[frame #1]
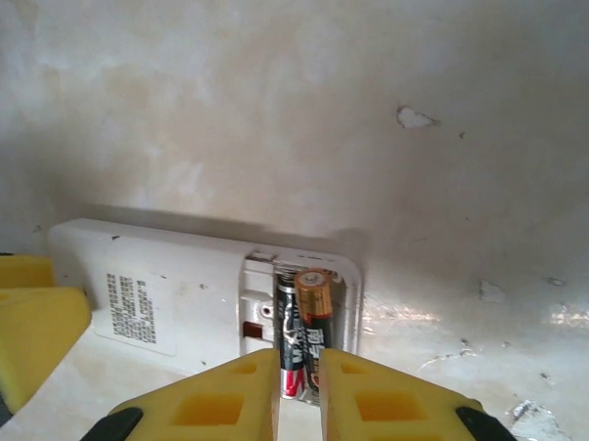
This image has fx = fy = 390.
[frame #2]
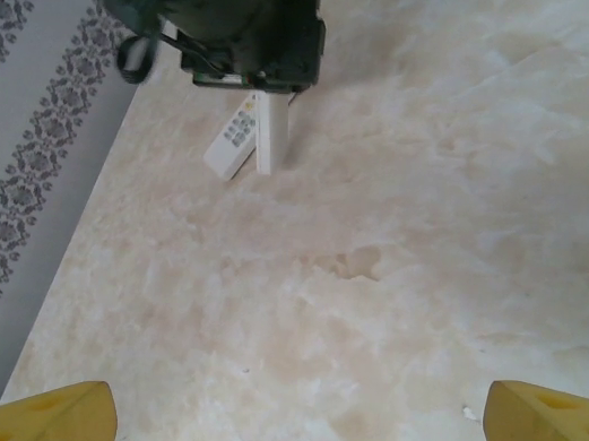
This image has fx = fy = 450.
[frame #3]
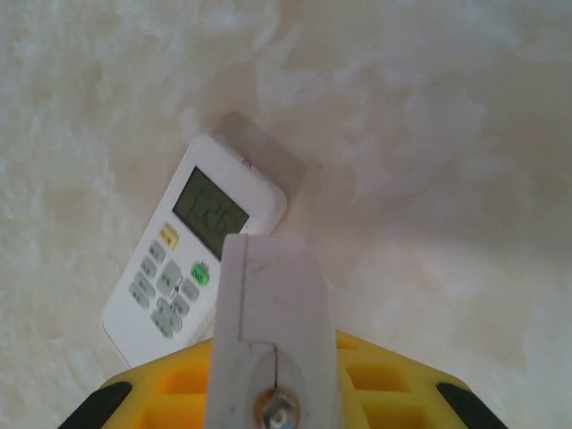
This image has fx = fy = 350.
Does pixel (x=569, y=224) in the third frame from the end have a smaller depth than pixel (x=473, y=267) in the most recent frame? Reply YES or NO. YES
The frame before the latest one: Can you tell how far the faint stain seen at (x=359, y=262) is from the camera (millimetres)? Roughly 336 mm
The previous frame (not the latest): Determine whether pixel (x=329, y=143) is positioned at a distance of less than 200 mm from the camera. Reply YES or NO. NO
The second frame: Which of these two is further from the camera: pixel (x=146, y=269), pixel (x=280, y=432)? Pixel (x=146, y=269)
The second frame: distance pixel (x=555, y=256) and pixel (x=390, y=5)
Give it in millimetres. Roughly 298 mm
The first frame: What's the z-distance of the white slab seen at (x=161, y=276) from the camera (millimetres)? Roughly 135 mm
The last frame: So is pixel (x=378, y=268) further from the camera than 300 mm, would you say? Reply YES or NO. NO
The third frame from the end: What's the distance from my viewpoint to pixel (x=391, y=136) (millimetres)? Roughly 111 mm
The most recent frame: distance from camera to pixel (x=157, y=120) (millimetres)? Roughly 196 mm
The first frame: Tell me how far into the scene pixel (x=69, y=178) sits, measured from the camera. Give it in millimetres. Roughly 170 mm
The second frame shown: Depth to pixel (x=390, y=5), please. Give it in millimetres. Roughly 435 mm
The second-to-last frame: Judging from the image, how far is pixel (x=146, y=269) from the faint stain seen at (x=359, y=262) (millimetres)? Roughly 282 mm
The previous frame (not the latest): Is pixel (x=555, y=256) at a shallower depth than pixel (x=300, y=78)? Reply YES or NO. YES
